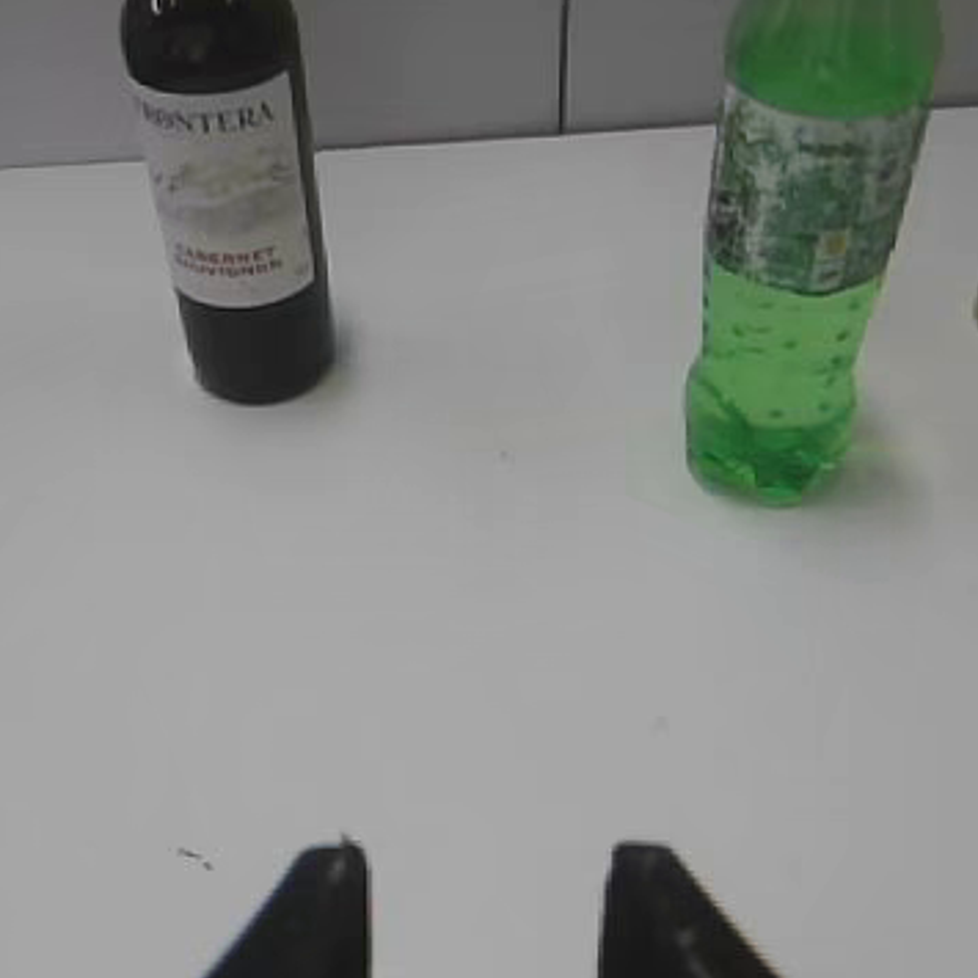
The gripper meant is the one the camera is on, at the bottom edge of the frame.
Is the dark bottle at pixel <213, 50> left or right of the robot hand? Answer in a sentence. For alignment with the dark bottle at pixel <213, 50>, the direction of travel is left.
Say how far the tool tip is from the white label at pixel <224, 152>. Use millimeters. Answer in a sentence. The distance from the fingertips to the white label at pixel <224, 152> is 409 millimeters.
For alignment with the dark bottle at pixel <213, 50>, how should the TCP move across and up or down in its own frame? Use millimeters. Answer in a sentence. Aligning the claw with the dark bottle at pixel <213, 50> in gripper coordinates takes 86 millimeters left and 82 millimeters up.
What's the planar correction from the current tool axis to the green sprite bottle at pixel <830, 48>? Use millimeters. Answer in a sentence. The alignment correction needed for the green sprite bottle at pixel <830, 48> in the end effector's frame is 100 millimeters right and 81 millimeters up.
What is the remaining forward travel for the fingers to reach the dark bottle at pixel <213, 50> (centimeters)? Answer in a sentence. The forward offset of the dark bottle at pixel <213, 50> from the gripper's fingertips along the tool axis is 38.7 centimeters.
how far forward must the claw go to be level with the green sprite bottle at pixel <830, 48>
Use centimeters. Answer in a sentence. In the pointing direction, the distance still to close between the jaws and the green sprite bottle at pixel <830, 48> is 30.7 centimeters.
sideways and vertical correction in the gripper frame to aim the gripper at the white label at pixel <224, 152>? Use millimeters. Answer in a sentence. To line the gripper up with the white label at pixel <224, 152> in its own frame, it should move 86 millimeters left and 50 millimeters up.
